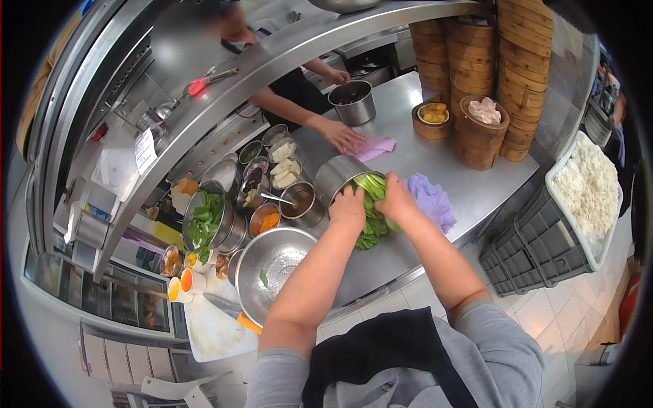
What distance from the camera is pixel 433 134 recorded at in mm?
591

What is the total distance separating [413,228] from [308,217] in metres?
0.33

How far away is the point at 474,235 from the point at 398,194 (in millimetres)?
1019

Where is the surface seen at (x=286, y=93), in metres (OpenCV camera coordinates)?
(-0.196, -0.559, 0.866)

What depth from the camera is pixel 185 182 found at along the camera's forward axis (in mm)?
663

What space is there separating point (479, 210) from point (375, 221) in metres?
0.29

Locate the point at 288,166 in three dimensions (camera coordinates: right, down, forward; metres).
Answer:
(-0.131, -0.150, 0.672)

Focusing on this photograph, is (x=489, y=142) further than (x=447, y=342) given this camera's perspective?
Yes

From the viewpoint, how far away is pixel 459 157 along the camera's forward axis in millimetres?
552

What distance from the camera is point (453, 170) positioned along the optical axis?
58.2 centimetres

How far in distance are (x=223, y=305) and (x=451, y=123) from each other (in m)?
0.99

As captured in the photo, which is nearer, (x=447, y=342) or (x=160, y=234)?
(x=447, y=342)

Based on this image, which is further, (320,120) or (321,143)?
(321,143)

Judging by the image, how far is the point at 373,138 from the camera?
27.34 inches

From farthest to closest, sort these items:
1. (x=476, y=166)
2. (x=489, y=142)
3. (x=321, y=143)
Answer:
(x=321, y=143) > (x=476, y=166) > (x=489, y=142)

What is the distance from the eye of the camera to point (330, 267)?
0.35 m

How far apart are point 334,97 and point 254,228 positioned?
23.10 inches

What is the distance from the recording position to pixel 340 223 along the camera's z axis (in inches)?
15.28

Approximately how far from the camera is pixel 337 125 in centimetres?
68.8

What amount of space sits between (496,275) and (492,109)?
0.98 metres

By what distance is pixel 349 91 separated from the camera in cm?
77.6

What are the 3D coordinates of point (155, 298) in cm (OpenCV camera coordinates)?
(-154.4, 77.1, 127.0)

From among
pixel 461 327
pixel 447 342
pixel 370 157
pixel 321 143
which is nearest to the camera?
pixel 447 342
